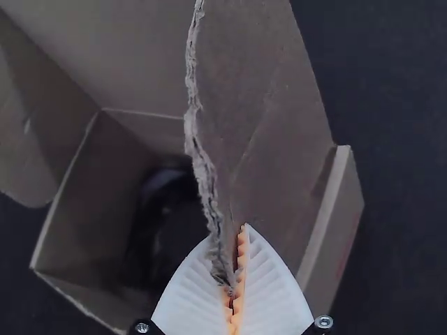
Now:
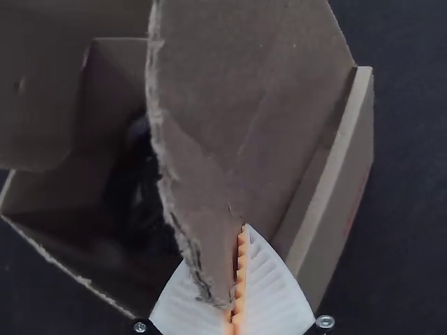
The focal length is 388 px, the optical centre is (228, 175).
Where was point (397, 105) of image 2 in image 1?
[383, 161]
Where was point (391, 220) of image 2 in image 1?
[374, 272]
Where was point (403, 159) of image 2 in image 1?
[386, 215]
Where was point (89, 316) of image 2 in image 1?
out of view
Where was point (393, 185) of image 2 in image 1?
[376, 240]
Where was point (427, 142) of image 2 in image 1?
[409, 196]
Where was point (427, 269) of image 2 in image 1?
[406, 313]
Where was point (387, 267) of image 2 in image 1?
[370, 314]
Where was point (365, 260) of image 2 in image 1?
[350, 308]
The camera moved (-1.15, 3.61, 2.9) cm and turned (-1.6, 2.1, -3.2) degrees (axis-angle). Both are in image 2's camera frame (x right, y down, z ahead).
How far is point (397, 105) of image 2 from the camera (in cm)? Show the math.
Match in image 1: (383, 161)
Lens distortion: too large to triangulate
Estimated depth ≈ 23.6 cm
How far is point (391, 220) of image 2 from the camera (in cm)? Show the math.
Match in image 1: (374, 272)
Lens distortion: too large to triangulate
Estimated depth ≈ 20.7 cm
